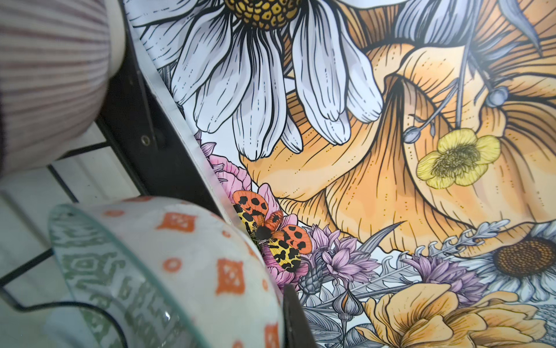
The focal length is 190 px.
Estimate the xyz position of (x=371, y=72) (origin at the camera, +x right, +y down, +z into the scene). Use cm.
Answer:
(9.0, -9.6, 17.8)

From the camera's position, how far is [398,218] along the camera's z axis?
0.764ft

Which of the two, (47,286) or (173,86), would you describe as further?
(173,86)

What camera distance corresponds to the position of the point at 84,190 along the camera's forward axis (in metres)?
0.106

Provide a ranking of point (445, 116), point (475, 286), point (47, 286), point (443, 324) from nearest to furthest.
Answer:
point (47, 286) → point (445, 116) → point (475, 286) → point (443, 324)

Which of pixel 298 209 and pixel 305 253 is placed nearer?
pixel 298 209

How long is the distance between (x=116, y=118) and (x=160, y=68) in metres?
0.149

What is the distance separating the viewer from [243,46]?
0.194 meters

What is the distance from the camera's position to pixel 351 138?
207 millimetres

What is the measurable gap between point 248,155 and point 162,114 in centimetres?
14.4

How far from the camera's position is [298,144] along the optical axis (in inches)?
8.81

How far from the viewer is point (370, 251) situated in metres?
0.262

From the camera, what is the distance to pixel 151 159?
119 millimetres

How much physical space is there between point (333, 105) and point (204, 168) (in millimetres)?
168

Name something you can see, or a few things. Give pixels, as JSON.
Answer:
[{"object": "grey-green bowl", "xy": [126, 271]}]

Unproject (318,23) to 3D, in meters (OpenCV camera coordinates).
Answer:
(0.041, -0.133, 0.172)

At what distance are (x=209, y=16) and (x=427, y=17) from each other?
0.190m

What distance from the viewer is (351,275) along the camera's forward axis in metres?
0.288
